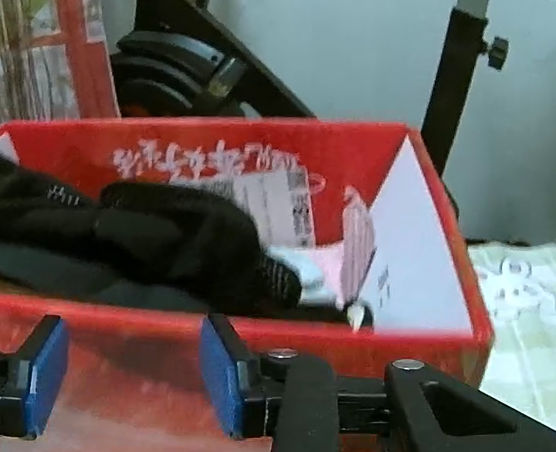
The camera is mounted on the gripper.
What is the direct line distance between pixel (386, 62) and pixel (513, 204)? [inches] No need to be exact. They're about 17 inches apart.
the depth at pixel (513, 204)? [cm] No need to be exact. 123 centimeters, roughly.
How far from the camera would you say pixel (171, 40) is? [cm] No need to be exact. The depth is 105 centimeters.
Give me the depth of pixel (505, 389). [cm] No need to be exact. Around 33 centimeters.
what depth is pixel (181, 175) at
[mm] 407 millimeters.
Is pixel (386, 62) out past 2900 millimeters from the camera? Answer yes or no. no
